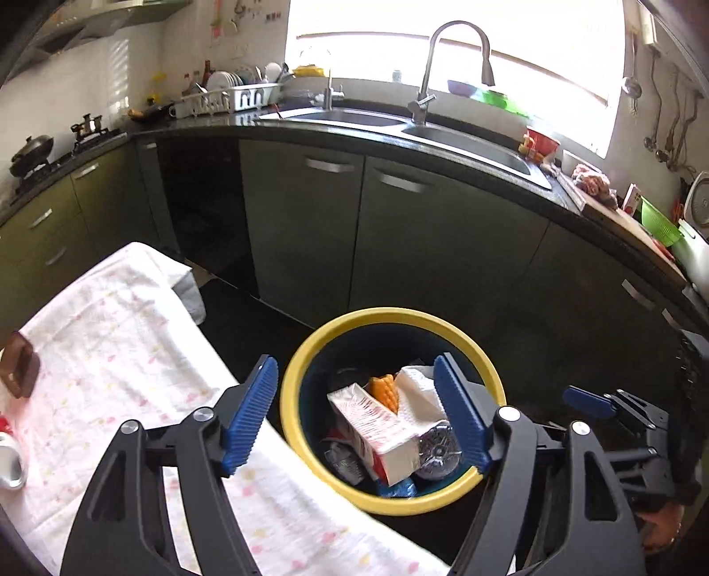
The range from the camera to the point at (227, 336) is 40 in.
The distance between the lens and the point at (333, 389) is 12 in.
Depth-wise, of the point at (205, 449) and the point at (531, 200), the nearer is the point at (205, 449).
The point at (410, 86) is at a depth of 32 in.
